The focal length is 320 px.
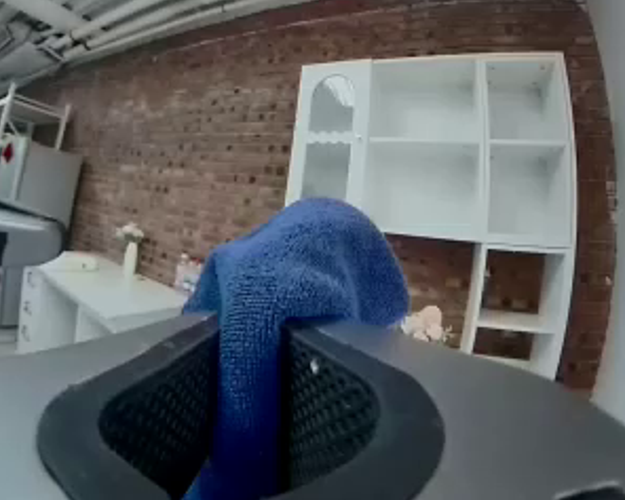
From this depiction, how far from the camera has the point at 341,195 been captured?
1.131m

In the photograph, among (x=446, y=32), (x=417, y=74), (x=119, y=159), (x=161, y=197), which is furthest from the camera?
(x=119, y=159)

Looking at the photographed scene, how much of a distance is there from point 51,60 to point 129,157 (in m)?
1.959

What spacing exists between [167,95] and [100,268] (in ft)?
4.166

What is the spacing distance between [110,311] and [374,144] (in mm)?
1273

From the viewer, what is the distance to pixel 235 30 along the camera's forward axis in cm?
165.4

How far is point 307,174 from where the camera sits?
117.6cm

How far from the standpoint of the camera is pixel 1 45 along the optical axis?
6.543 feet

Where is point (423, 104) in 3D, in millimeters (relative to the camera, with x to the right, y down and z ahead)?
(482, -577, 1227)

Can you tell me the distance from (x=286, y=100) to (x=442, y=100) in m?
0.784

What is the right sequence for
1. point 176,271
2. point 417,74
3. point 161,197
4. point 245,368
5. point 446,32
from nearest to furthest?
point 245,368 < point 417,74 < point 446,32 < point 176,271 < point 161,197

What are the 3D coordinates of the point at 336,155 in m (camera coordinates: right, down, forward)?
(0.095, -0.338, 1.131)

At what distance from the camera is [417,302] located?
1366mm

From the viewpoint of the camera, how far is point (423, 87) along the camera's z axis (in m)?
1.204

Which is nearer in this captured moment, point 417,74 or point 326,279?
point 326,279

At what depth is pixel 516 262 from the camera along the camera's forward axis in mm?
1211

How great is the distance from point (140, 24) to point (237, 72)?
92.6 centimetres

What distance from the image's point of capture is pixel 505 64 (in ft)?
3.055

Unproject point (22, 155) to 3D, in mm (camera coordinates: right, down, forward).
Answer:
(-2108, -565, 1672)

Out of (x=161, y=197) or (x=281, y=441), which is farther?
(x=161, y=197)

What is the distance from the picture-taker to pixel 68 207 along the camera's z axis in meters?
2.133

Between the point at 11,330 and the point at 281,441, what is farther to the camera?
the point at 11,330

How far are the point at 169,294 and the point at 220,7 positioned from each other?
1.752 m
